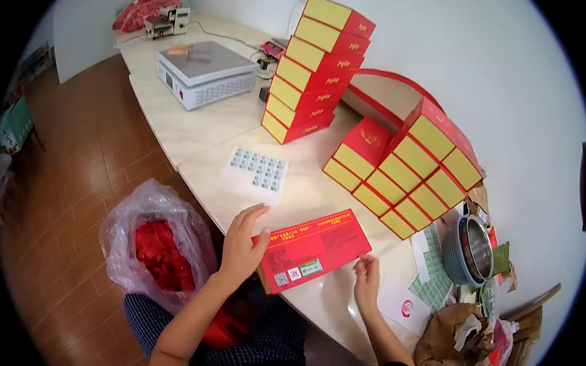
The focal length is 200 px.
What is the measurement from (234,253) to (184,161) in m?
0.350

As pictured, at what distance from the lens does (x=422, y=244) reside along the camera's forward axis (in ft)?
1.954

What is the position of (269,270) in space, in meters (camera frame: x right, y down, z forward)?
(-0.043, 0.165, 0.348)

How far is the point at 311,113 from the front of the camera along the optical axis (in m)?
0.638

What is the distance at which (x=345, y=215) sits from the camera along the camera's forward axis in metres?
0.480

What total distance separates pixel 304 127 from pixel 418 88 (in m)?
0.990

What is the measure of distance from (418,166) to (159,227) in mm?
1202

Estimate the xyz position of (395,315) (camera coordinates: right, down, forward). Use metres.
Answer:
(0.293, 0.374, 0.419)

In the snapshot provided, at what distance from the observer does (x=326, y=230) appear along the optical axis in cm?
43.5

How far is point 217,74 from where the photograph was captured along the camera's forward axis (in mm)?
618

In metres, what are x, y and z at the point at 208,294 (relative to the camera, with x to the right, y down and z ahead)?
(-0.136, 0.178, 0.261)

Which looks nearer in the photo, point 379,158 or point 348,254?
point 348,254

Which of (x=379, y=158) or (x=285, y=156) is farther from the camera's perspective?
(x=285, y=156)

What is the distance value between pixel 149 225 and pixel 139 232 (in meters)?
0.066

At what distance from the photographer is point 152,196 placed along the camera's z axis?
590 mm

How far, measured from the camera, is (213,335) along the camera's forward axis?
44.8cm

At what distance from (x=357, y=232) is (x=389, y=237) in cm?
19.6

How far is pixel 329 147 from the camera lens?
72.3cm

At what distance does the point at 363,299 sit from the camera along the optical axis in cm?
33.6

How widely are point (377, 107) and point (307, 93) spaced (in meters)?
0.332
